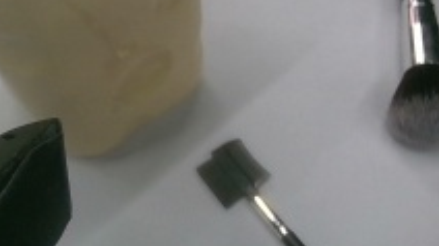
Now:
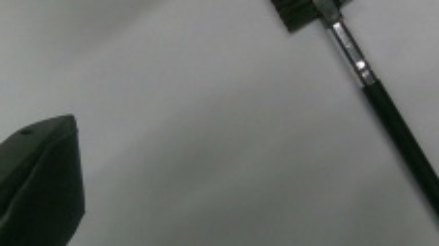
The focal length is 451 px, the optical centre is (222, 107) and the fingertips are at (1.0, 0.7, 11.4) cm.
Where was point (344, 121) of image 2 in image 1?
out of view
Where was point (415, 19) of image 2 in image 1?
[308, 189]
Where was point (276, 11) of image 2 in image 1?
[215, 195]
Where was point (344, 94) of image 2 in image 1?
[270, 245]
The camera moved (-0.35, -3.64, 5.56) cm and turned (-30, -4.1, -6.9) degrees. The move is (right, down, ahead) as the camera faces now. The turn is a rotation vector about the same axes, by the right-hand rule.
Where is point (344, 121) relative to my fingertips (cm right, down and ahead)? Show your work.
Match in image 1: out of view, so can't triangulate
Depth ≈ 13.5 cm
Right of the camera = (x - centre x) × depth / focal length = (344 - 222) × 13.5 / 451 = 3.7 cm
Down from the camera = (y - centre y) × depth / focal length = (121 - 107) × 13.5 / 451 = 0.4 cm
From the fingertips = (right, down, depth) - fingertips = (3.7, 0.4, 13.5) - (1.0, 0.7, 11.4) = (2.7, -0.3, 2.1) cm
Between the fingers? no
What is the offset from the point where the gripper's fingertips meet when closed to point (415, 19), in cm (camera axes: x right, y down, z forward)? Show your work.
Match in image 1: (308, 189)
Lens distortion: small
Without the rotation = (308, 189) rotated by (30, 4.1, 6.9) degrees = (351, -42)
Parallax in x = 351 - 415 = -64 px
Pixels from centre = 351 - 222 = 129 px
Depth = (focal length × move right - pixels from centre × move ahead) / parallax = (451 × (-0.35) - 129 × 5.56) / (-64) = (-157.85 - 717.24) / (-64) = -875.09 / (-64) = 13.7 cm
Right of the camera = (x - centre x) × depth / focal length = (415 - 222) × 13.7 / 451 = 5.9 cm
Down from the camera = (y - centre y) × depth / focal length = (19 - 107) × 13.7 / 451 = -2.7 cm
From the fingertips = (right, down, depth) - fingertips = (5.9, -2.7, 13.7) - (1.0, 0.7, 11.4) = (4.9, -3.4, 2.3) cm
Between the fingers? no
